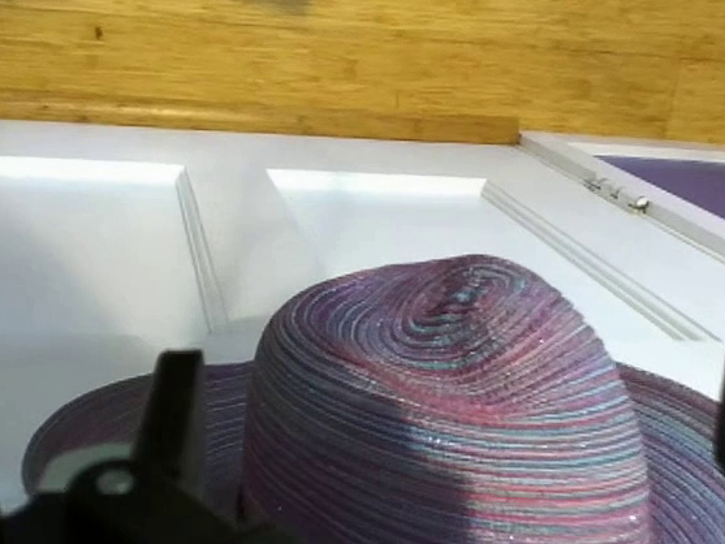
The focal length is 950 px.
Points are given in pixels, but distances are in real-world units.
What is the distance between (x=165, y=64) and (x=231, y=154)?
210 mm

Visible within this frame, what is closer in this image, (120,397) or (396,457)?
(396,457)

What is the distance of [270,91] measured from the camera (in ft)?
4.84

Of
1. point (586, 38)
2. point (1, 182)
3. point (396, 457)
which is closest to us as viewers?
point (396, 457)

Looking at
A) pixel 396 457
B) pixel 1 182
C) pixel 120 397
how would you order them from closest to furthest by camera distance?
pixel 396 457
pixel 120 397
pixel 1 182

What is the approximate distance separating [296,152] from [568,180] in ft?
1.24

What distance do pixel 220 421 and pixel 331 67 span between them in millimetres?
1082

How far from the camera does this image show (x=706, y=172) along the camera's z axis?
156.8 centimetres

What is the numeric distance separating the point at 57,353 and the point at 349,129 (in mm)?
973

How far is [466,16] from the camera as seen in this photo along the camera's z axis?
5.001 ft

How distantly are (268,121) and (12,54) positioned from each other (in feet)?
1.30

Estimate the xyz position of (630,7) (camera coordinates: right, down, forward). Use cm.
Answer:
(43.0, -42.9, 159.6)

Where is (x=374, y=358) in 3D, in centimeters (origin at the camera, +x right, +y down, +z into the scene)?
(0.4, 3.4, 37.9)

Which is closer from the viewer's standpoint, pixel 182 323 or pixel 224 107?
pixel 182 323

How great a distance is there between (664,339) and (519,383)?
45.0 cm

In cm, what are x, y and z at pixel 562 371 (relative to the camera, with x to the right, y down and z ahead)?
(7.0, 3.5, 34.5)

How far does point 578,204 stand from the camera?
1171 millimetres

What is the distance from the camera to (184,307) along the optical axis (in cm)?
77.1

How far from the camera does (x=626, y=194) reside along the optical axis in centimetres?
123.7

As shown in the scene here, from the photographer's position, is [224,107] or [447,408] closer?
[447,408]

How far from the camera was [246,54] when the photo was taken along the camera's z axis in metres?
1.45

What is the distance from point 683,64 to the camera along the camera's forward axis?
166.0 cm

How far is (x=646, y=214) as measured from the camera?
1.17 metres
